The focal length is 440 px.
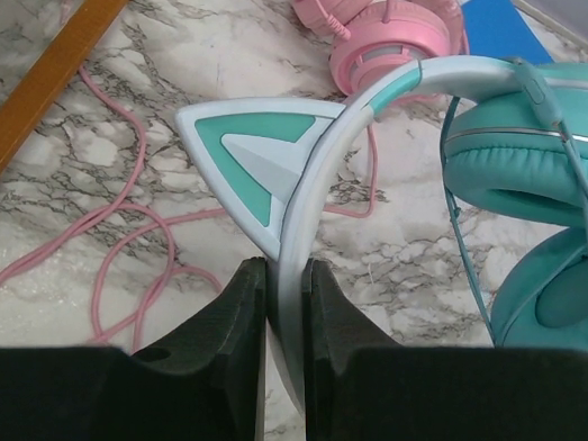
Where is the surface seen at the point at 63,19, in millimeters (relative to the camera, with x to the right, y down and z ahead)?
(-167, -145, 320)

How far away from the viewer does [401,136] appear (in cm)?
45.4

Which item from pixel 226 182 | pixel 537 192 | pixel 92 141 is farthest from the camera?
pixel 92 141

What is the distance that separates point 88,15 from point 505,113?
0.29m

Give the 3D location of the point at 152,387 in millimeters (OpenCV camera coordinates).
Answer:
(-14, 16, 44)

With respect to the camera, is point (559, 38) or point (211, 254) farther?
point (559, 38)

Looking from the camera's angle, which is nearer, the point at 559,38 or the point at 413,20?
the point at 413,20

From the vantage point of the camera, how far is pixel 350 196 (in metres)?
0.41

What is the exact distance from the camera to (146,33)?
350 mm

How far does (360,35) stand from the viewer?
1.140 feet

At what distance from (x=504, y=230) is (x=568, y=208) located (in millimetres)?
368

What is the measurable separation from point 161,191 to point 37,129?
0.09 m

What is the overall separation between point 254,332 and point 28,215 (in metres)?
0.26

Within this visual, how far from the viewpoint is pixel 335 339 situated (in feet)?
0.26

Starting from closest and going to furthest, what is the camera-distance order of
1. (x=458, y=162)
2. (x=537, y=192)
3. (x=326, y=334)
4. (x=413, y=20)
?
(x=326, y=334)
(x=537, y=192)
(x=458, y=162)
(x=413, y=20)

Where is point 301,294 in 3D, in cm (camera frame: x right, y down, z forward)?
(0.2, 2.1, 12.9)

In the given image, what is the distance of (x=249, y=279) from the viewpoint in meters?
0.12

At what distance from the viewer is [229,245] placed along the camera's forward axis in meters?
0.35

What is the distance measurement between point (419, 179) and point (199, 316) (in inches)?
15.56

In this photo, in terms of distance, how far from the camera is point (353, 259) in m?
0.40

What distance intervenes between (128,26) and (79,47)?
58 millimetres

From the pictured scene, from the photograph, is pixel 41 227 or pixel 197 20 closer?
pixel 41 227

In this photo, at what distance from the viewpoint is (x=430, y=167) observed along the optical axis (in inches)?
18.29
